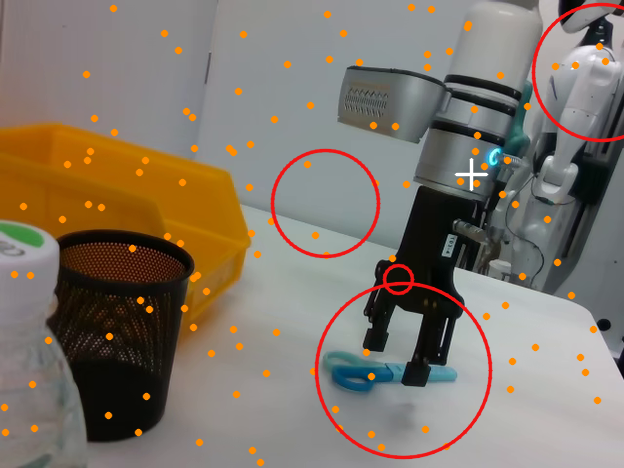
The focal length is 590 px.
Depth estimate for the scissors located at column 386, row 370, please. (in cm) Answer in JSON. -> {"result_cm": 48.8}
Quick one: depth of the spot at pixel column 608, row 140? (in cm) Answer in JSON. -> {"result_cm": 186.6}
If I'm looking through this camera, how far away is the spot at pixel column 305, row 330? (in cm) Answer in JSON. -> {"result_cm": 54.4}
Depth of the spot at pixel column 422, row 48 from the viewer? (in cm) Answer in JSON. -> {"result_cm": 78.9}
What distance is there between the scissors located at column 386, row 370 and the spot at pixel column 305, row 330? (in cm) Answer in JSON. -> {"result_cm": 9.0}
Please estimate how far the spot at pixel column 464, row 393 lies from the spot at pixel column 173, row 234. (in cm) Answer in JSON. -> {"result_cm": 29.5}
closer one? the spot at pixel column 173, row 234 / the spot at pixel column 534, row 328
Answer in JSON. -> {"result": "spot at pixel column 173, row 234"}
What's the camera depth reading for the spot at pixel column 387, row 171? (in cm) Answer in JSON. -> {"result_cm": 84.5}
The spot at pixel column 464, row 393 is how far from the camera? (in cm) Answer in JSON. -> {"result_cm": 50.0}
